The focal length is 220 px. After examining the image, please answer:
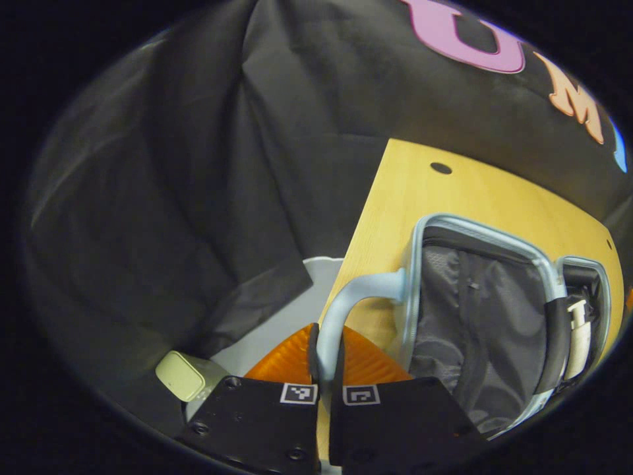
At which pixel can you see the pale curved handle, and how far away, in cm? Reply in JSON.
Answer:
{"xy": [342, 307], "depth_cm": 12.9}

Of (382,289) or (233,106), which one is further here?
(233,106)

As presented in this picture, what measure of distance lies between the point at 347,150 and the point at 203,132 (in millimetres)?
382

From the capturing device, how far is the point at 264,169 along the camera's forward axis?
554 millimetres

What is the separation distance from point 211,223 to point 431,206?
1.642 ft

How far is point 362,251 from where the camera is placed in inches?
10.32

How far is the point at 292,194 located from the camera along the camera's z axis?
0.683 m

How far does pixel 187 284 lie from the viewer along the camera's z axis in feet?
1.586

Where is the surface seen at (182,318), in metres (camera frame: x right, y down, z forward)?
(-0.404, 0.266, 0.491)

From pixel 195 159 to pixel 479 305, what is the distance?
0.550 m

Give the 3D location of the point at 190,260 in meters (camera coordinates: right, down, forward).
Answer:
(-0.324, 0.066, 0.471)

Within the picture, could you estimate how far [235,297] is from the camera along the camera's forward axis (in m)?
0.698

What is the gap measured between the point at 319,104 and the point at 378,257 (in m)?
0.454

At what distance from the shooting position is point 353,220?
0.786 metres

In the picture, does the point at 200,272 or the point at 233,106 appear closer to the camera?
the point at 233,106

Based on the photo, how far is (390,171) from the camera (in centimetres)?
38.4

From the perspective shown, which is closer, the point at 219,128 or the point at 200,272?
the point at 219,128

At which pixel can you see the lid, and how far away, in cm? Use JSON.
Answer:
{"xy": [477, 316], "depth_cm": 16.0}

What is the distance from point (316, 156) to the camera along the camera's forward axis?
0.573 meters

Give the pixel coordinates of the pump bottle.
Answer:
[579, 336]
